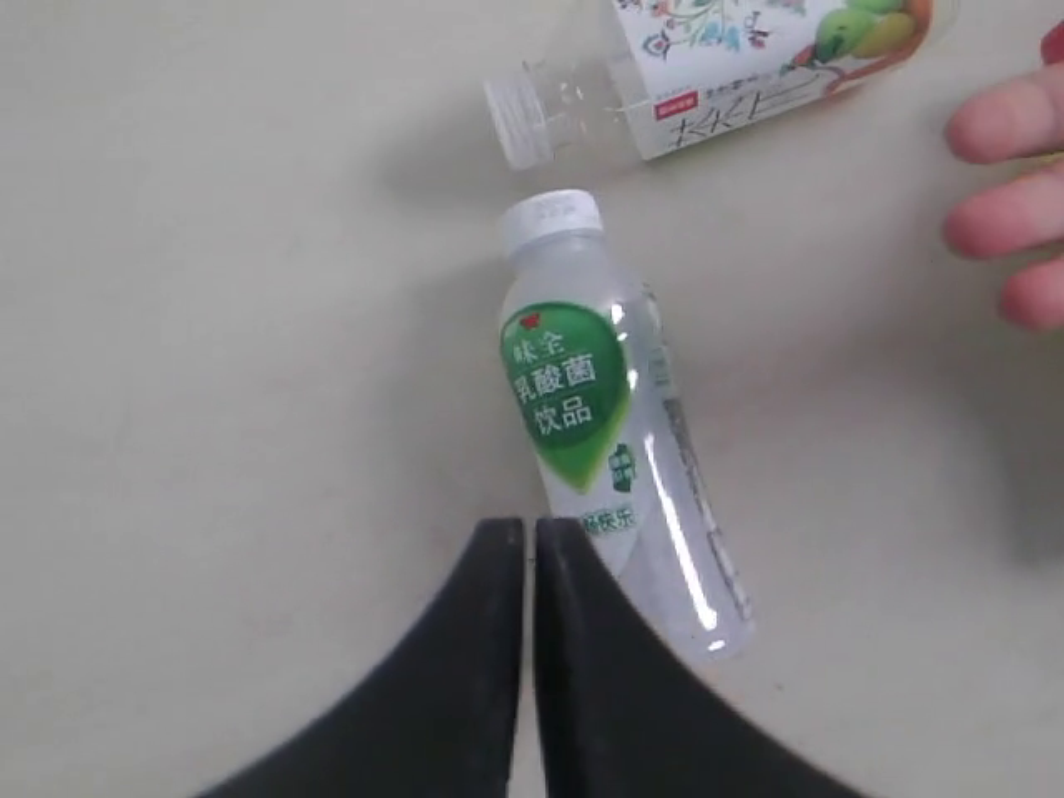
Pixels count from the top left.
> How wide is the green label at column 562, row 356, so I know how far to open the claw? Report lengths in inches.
1.6 inches
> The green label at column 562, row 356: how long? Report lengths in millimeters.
59 millimeters
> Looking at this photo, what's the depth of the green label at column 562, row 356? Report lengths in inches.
11.2 inches
